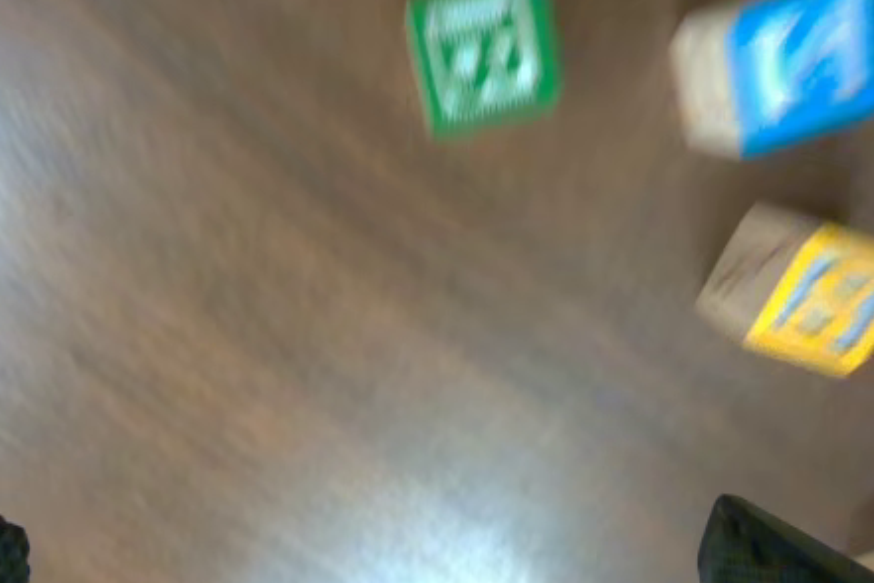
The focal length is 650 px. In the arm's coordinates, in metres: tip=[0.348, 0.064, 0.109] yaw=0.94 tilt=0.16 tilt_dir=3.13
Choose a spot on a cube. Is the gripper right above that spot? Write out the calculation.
Cube: pixel (785, 54)
Spot straight below the gripper: (374, 310)
Gap right in the picture ≈ 0.090 m
Gap up in the picture ≈ 0.075 m
Picture right, in the arm's axes = (cos(yaw), sin(yaw)) = (cos(0.94), sin(0.94)) = (0.590, 0.808)
Picture up, in the arm's axes = (-sin(yaw), cos(yaw)) = (-0.808, 0.590)
Move = gap right × picture right + gap up × picture up = 0.090 × (0.590, 0.808) + 0.075 × (-0.808, 0.590) = (-0.008, 0.117) m
Goal = tip + move = (0.348, 0.064) + (-0.008, 0.117) = (0.340, 0.181) m
Distance to move = √((-0.008)² + 0.117²) = 0.117 m
Lined up (within 0.02 m)? 0.117 ≥ 0.02, so no
